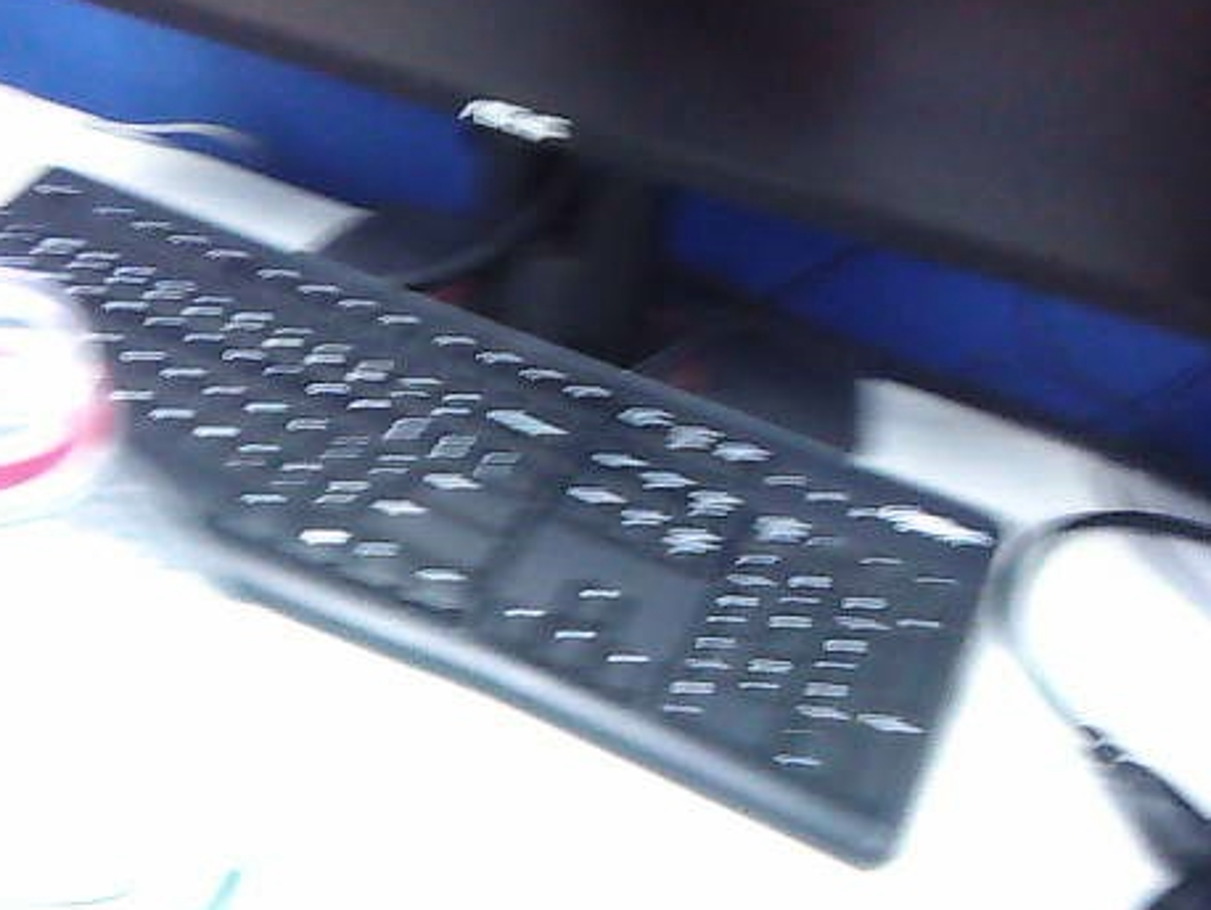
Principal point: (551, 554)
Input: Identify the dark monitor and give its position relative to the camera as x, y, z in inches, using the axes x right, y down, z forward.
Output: (5.9, -4.5, 12.5)
